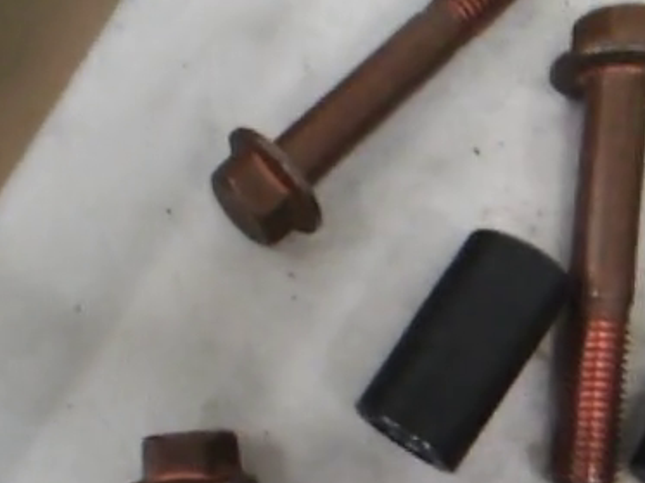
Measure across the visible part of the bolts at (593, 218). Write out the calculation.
True size ~ 6.9 cm
Edge pixels: (551, 447), (633, 4)
Size in pixels = sqrt((633 - 551)**2 + (447 - 4)**2) = 451 px
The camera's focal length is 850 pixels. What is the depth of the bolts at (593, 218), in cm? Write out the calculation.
Depth = focal length * true size / size in pixels = 850 * 6.9 / 451 = 13.0 cm
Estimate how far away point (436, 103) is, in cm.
14.7
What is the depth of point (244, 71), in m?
0.150
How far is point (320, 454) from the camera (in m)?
0.140
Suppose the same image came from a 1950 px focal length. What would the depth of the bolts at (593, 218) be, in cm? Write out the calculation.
Depth = focal length * true size / size in pixels = 1950 * 6.9 / 451 = 29.8 cm
